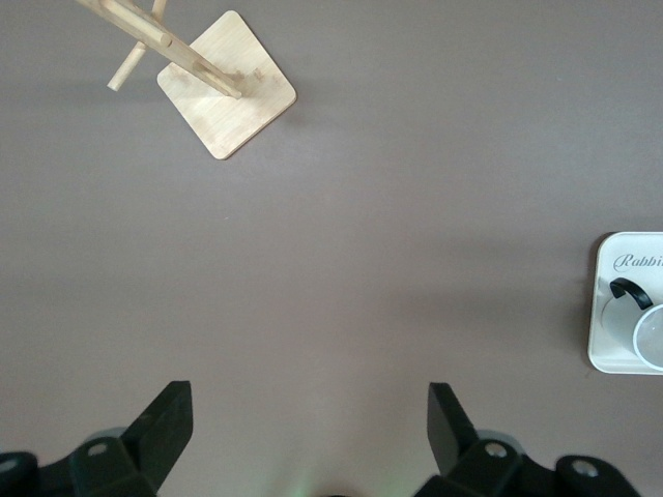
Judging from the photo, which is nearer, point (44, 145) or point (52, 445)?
point (44, 145)

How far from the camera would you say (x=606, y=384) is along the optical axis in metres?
0.632

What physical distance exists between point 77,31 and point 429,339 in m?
0.738

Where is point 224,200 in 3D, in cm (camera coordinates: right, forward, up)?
(-17.7, 64.3, 8.4)

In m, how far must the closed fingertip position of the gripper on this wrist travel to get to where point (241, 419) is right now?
0.603

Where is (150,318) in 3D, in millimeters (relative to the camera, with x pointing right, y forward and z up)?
(-316, 686, -112)

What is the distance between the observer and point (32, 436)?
0.744m

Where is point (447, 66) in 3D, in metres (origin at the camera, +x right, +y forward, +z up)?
(0.163, 0.582, 0.271)

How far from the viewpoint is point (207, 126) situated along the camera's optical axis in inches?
24.39

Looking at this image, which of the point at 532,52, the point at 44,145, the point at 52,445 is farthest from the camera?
the point at 52,445

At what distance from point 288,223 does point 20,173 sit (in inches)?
18.21

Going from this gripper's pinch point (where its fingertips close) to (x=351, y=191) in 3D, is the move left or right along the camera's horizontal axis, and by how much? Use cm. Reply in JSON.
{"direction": "right", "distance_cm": 3.6}

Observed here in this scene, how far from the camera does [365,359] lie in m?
0.662

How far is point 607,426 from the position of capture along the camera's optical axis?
2.107 feet

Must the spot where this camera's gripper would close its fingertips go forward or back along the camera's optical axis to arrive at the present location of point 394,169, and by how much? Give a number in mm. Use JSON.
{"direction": "forward", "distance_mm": 447}

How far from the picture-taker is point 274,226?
64.1 cm

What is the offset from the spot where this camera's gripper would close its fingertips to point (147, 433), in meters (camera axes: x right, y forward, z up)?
(-0.044, -0.048, 0.009)

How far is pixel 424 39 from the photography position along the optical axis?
1.898ft

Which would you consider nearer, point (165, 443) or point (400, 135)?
point (165, 443)

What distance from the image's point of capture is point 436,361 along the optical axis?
651 mm

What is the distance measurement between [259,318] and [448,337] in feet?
1.013

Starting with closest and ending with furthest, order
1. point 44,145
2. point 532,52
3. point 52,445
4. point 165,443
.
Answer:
point 165,443, point 532,52, point 44,145, point 52,445

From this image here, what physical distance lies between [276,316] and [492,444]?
574 millimetres

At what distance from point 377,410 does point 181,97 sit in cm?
59.5

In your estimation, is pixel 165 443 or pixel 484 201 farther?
pixel 484 201

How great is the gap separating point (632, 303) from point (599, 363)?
119mm

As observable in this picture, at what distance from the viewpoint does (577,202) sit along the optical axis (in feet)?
1.949
